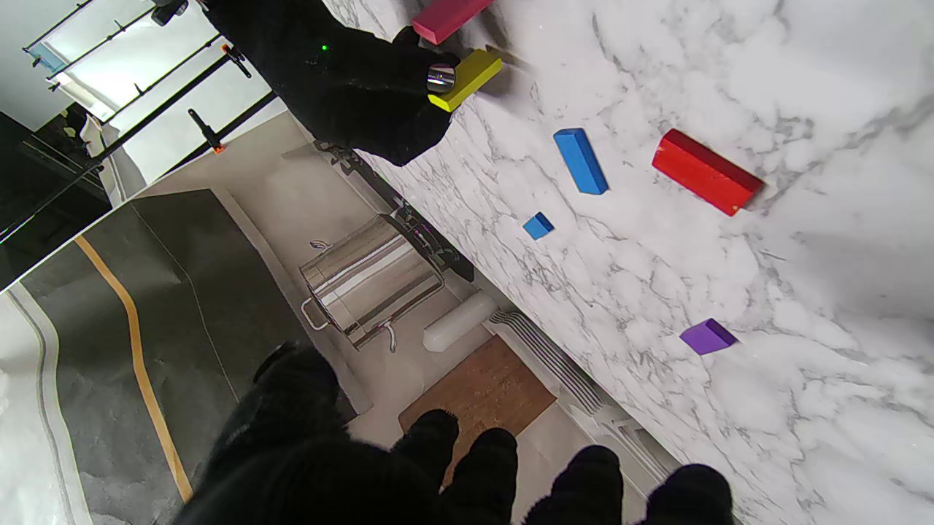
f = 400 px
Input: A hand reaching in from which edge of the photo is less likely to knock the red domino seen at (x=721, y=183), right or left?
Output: left
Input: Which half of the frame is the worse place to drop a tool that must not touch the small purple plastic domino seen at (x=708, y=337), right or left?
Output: right
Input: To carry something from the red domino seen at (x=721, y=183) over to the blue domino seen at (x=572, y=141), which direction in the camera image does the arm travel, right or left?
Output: left
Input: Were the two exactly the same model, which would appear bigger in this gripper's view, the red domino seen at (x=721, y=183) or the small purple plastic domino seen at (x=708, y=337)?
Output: the red domino
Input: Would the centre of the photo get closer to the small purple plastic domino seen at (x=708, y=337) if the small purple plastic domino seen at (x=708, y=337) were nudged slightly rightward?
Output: no
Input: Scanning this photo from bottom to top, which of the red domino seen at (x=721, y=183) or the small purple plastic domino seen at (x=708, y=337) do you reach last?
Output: the red domino
